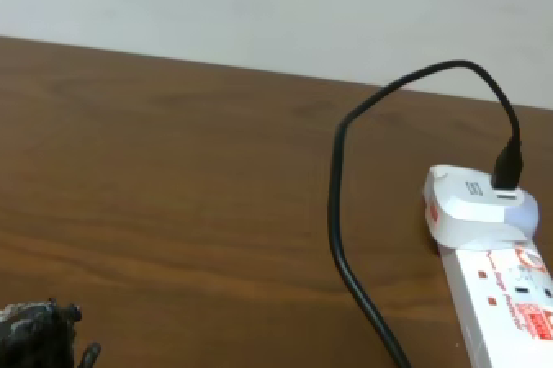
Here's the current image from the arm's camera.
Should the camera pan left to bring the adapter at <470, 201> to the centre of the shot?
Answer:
no
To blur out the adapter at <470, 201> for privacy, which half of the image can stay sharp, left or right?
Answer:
left
